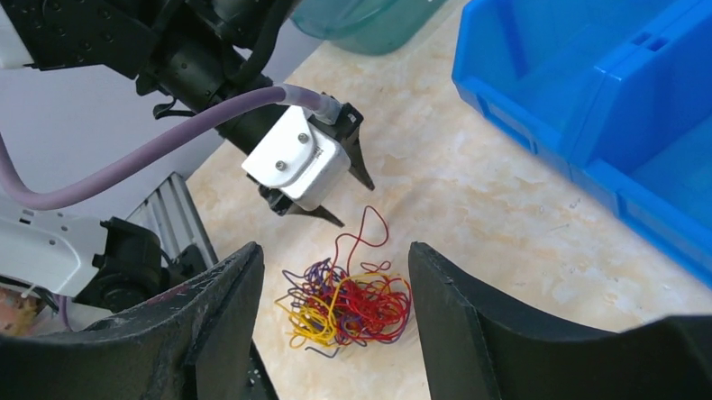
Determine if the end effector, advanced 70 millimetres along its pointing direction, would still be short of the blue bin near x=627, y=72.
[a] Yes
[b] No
a

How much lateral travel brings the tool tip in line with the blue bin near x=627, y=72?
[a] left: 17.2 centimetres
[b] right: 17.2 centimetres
b

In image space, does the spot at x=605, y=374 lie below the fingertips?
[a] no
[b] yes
b

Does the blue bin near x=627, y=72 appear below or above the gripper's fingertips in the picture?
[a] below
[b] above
b

